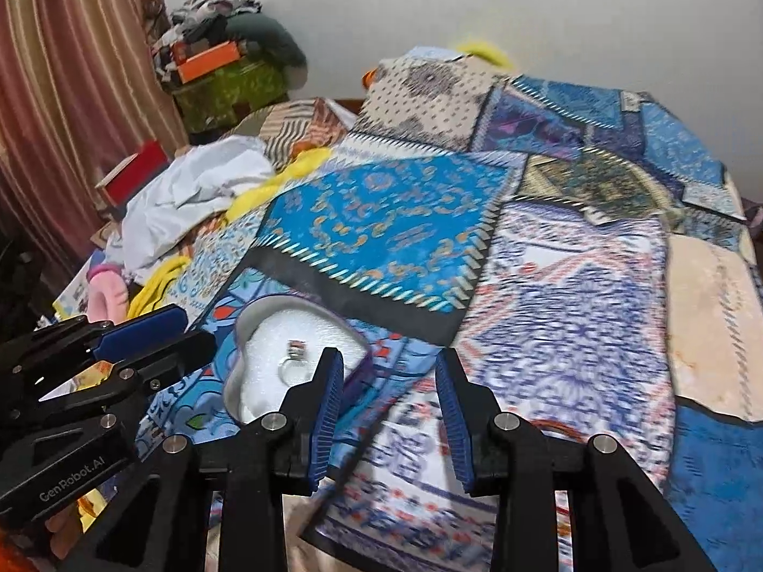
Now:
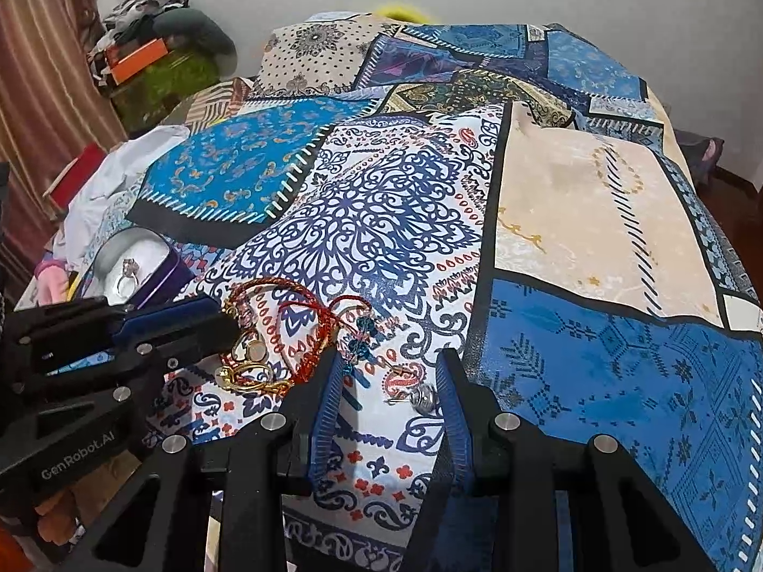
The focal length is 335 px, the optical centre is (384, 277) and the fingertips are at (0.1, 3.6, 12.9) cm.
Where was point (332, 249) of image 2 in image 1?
[581, 378]
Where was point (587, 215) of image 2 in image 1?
[715, 337]
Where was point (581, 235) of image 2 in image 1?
[713, 358]
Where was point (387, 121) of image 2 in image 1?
[552, 212]
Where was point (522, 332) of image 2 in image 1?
[693, 445]
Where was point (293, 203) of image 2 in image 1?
[477, 293]
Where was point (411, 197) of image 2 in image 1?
[625, 327]
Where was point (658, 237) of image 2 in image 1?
[752, 356]
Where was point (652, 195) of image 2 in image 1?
[748, 313]
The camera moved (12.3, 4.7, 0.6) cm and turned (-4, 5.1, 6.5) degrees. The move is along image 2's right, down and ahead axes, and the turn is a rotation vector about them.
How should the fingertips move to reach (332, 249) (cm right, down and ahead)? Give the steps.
Match in image 1: (581, 378)
Lens distortion: too large to triangulate
Estimated depth ≈ 15.9 cm
Right of the camera = (x - centre x) · depth / focal length = (332 - 384) · 15.9 / 335 = -2.5 cm
Down from the camera = (y - centre y) · depth / focal length = (249 - 277) · 15.9 / 335 = -1.3 cm
From the fingertips = (right, down, depth) - fingertips = (-2.5, -1.3, 15.9) - (0.1, 3.6, 12.9) = (-2.6, -4.9, 3.0) cm
Between the fingers? no
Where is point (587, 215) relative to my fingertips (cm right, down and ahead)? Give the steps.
Match in image 1: (715, 337)
Lens distortion: too large to triangulate
Estimated depth ≈ 18.7 cm
Right of the camera ≈ 13.3 cm
Down from the camera ≈ -4.1 cm
From the fingertips = (right, down, depth) - fingertips = (13.3, -4.1, 18.7) - (0.1, 3.6, 12.9) = (13.2, -7.7, 5.8) cm
Between the fingers? no
